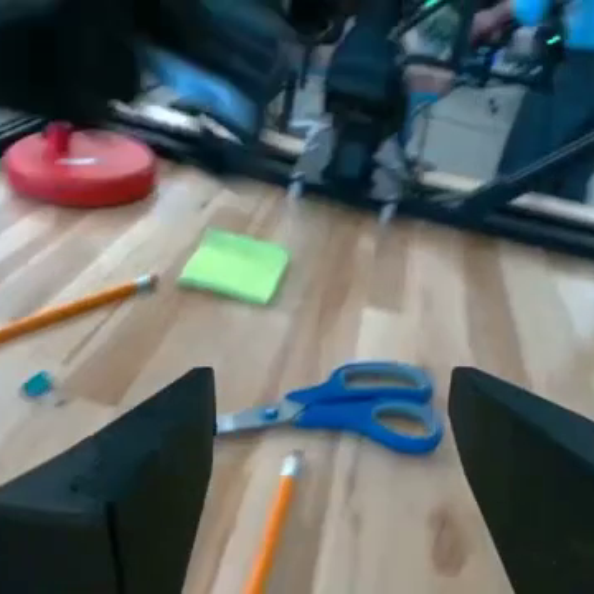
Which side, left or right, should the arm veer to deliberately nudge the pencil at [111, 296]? left
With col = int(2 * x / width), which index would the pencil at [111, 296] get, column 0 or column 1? column 0
